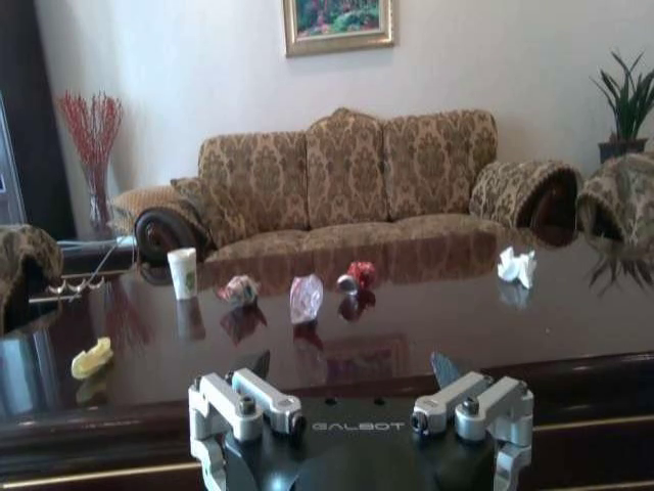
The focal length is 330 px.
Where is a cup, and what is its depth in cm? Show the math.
Position in the image: (182, 263)
Edges: (171, 274), (196, 273)
Apparent span = √((196 − 171)² + (274 − 273)²) = 25 px
Real span ≈ 6.3 cm
Distance = focal length × real span / apparent span = 330 × 6.3 / 25 = 83.2 cm
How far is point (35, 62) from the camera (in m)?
2.427
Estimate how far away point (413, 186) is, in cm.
222.4
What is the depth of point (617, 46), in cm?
242.8
